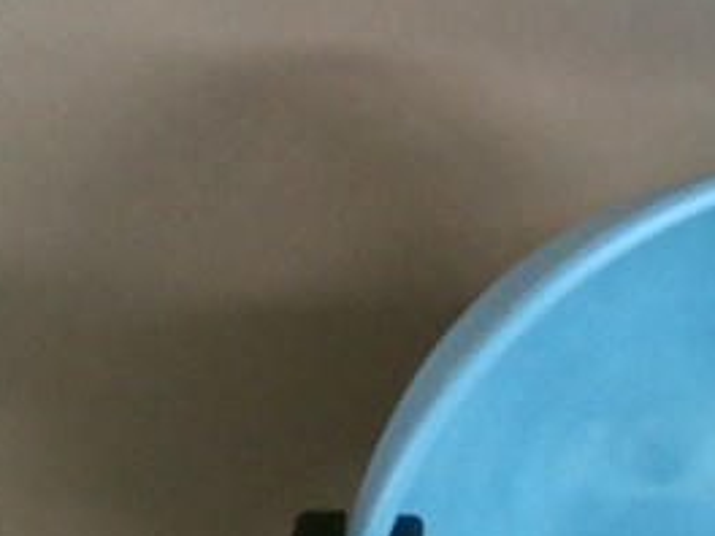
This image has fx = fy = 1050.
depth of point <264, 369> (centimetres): 26
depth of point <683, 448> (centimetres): 19
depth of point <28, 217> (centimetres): 24
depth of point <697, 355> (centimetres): 18
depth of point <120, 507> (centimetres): 27
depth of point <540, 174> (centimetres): 25
